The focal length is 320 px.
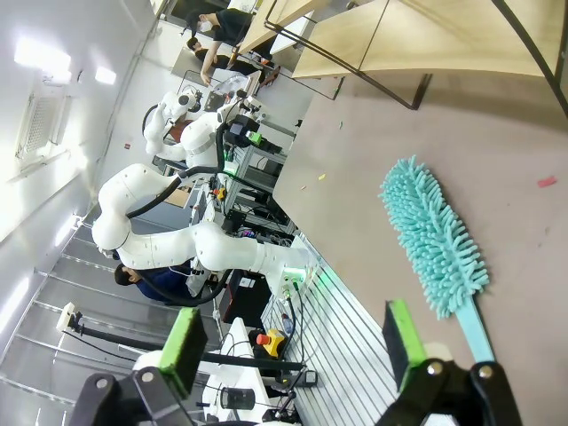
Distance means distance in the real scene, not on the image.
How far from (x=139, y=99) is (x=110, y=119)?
0.693 metres

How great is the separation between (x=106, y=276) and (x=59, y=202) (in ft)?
4.363

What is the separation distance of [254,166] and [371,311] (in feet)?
9.062

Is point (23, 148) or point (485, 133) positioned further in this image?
point (23, 148)

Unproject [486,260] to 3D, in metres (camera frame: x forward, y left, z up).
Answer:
(0.399, -0.292, -0.061)

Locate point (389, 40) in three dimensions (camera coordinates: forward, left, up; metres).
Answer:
(0.486, -0.184, 0.313)

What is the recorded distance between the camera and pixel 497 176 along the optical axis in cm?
41.3

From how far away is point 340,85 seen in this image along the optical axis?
0.970 m

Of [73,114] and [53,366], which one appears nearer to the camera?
[53,366]

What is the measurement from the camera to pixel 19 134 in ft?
6.926

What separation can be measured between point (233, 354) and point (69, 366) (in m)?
3.168

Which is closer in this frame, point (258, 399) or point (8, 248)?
point (258, 399)

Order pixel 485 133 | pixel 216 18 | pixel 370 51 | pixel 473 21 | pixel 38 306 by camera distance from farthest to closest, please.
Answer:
pixel 38 306 > pixel 216 18 > pixel 370 51 > pixel 485 133 > pixel 473 21

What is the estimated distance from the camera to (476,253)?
0.413m

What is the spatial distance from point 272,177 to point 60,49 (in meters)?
2.603

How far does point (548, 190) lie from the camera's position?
32.8 centimetres

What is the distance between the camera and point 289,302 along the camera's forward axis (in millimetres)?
1073

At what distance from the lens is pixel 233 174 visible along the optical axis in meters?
2.456

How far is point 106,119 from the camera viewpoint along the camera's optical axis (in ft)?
15.948

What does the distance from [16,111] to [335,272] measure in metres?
2.861

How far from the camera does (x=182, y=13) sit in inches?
205.28

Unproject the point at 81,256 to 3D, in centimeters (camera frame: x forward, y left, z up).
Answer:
(438.6, 323.3, -59.9)

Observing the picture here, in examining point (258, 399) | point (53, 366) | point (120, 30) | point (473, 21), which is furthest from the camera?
point (120, 30)
